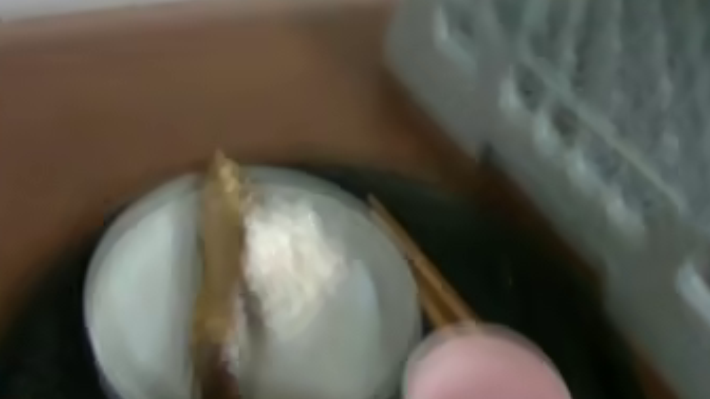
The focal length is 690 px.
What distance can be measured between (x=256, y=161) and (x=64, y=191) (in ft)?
0.431

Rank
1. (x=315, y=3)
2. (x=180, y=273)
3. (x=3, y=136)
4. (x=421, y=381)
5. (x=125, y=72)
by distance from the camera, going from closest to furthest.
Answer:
(x=421, y=381) < (x=180, y=273) < (x=3, y=136) < (x=125, y=72) < (x=315, y=3)

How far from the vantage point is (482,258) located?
0.479 m

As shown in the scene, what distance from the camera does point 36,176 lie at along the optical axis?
0.477m

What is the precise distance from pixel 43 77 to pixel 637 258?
0.459 metres

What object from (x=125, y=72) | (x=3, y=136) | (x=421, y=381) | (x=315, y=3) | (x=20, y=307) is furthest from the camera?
(x=315, y=3)

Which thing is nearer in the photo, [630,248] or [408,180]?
[630,248]

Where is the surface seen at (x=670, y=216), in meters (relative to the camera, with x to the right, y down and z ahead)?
(0.192, 0.010, 0.403)

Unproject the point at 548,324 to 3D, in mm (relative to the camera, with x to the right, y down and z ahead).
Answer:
(128, 82, 445)

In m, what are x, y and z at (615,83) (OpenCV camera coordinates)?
(0.233, -0.103, 0.595)

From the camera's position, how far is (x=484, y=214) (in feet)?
1.602

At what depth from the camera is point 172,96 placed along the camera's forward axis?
559 mm

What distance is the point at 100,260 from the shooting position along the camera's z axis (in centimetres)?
41.0

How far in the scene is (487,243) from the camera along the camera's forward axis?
0.486 metres

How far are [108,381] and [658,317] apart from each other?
1.074 ft

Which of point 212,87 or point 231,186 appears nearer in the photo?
point 231,186

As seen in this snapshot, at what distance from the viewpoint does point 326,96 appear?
59.2 centimetres

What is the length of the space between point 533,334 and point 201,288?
0.689 ft

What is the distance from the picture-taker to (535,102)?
503 millimetres

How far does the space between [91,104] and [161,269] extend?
177 millimetres

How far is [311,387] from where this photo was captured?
15.31 inches

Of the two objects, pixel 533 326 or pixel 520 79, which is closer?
pixel 533 326

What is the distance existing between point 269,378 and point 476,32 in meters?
0.306
